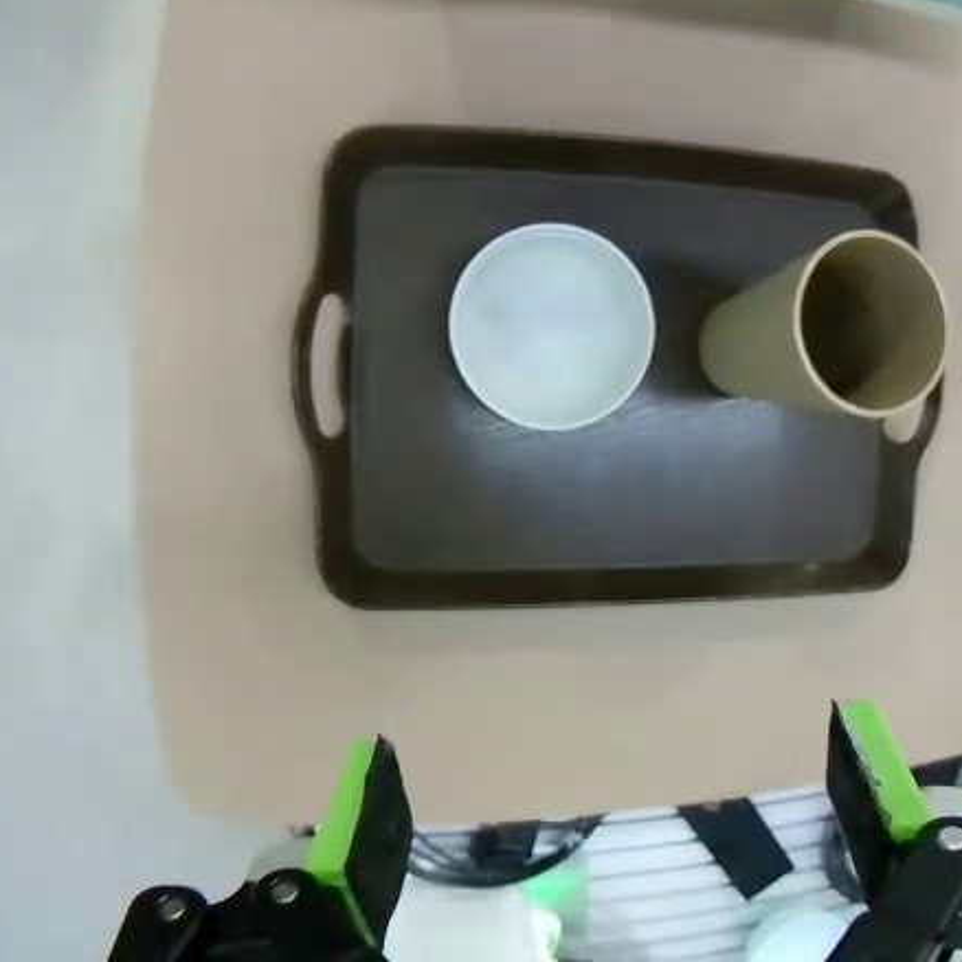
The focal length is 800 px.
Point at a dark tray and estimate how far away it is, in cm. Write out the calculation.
Pixel: (699, 495)
Endpoints: (616, 141), (616, 600)
Size in pixels = 600 - 141 = 459 px
Real size: about 30.4 cm
Distance from the camera = focal length * real size / size in pixels = 800 * 30.4 / 459 = 53.0 cm
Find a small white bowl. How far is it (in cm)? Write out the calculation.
Pixel: (554, 308)
Endpoints: (449, 327), (653, 327)
Size in pixels = 653 - 449 = 204 px
Real size: about 12.7 cm
Distance from the camera = focal length * real size / size in pixels = 800 * 12.7 / 204 = 49.8 cm
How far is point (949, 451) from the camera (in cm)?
61.0
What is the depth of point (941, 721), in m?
0.634
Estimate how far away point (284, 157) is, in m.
0.445
